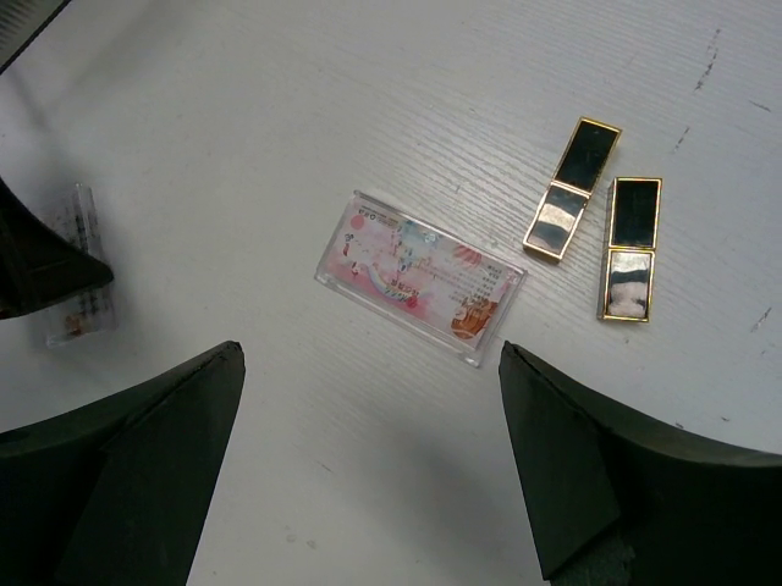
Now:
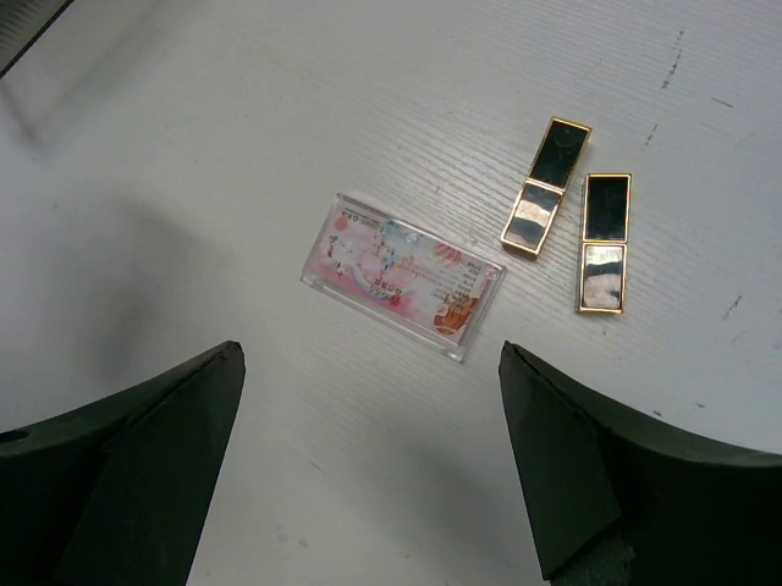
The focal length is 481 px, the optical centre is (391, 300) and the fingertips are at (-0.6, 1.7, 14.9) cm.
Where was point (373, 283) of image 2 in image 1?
[389, 284]
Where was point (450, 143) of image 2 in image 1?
[472, 141]
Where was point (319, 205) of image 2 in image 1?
[335, 202]
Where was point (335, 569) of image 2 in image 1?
[343, 572]
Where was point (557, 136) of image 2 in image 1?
[585, 137]
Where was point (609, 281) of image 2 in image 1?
[634, 289]
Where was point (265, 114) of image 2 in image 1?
[282, 106]
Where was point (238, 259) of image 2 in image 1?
[250, 255]
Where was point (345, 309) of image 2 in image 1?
[359, 309]
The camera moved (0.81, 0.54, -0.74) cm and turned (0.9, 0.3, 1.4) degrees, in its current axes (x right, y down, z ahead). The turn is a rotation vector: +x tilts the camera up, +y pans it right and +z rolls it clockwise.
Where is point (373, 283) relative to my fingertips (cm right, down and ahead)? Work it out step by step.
In image 1: (389, 284)
Lens distortion: small
With the camera's turn undone = (389, 284) rotated by (-0.9, -0.3, -1.4) degrees = (386, 292)
Parallax in x = 386 - 373 = 13 px
Pixels from centre = 386 - 391 = -5 px
Depth = (focal length · move right - pixels from centre · move ahead) / parallax = (481 · 0.81 - (-5) · (-0.74)) / 13 = (389.61 - 3.7) / 13 = 385.91 / 13 = 29.7 cm
Right of the camera = (x - centre x) · depth / focal length = (373 - 391) · 29.7 / 481 = -1.1 cm
Down from the camera = (y - centre y) · depth / focal length = (283 - 300) · 29.7 / 481 = -1.0 cm
From the fingertips = (right, down, depth) - fingertips = (-1.1, -1.0, 29.7) - (-0.6, 1.7, 14.9) = (-0.5, -2.7, 14.8) cm
Between the fingers? no
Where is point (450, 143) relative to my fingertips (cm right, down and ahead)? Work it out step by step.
In image 1: (472, 141)
Lens distortion: small
With the camera's turn undone = (472, 141) rotated by (-0.9, -0.3, -1.4) degrees = (465, 148)
Parallax in x = 465 - 450 = 15 px
Pixels from centre = 465 - 391 = 74 px
Depth = (focal length · move right - pixels from centre · move ahead) / parallax = (481 · 0.81 - 74 · (-0.74)) / 15 = (389.61 - (-54.76)) / 15 = 444.37 / 15 = 29.6 cm
Right of the camera = (x - centre x) · depth / focal length = (450 - 391) · 29.6 / 481 = 3.6 cm
Down from the camera = (y - centre y) · depth / focal length = (143 - 300) · 29.6 / 481 = -9.7 cm
From the fingertips = (right, down, depth) - fingertips = (3.6, -9.7, 29.6) - (-0.6, 1.7, 14.9) = (4.2, -11.4, 14.7) cm
Between the fingers? no
